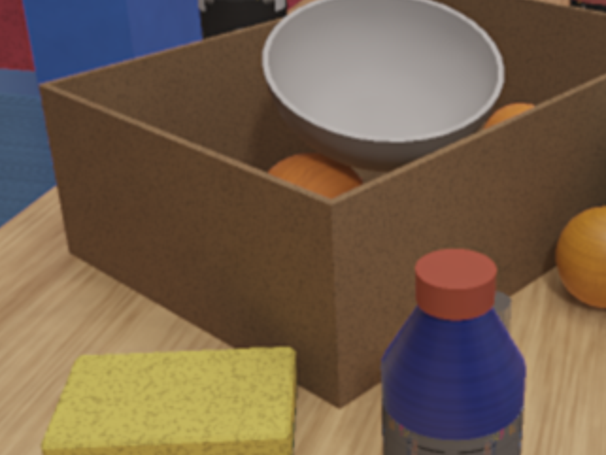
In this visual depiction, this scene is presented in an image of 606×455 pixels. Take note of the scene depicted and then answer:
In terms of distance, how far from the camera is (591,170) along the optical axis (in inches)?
25.00

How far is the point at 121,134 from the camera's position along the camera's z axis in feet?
1.92

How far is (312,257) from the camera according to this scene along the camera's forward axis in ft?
1.61

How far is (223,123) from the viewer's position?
746mm

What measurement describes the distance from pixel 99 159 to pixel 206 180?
10.8cm

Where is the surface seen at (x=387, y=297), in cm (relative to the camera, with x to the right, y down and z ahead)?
(4.5, 3.7, 52.0)

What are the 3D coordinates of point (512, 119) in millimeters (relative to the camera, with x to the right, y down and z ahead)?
(119, -61, 554)

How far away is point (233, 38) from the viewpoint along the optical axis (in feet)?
2.39

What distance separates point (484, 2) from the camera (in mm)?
824

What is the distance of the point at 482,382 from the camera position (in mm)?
358

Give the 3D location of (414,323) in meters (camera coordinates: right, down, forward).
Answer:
(0.042, 0.036, 0.369)

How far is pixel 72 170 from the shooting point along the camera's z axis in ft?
2.12

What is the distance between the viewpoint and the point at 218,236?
1.800 feet
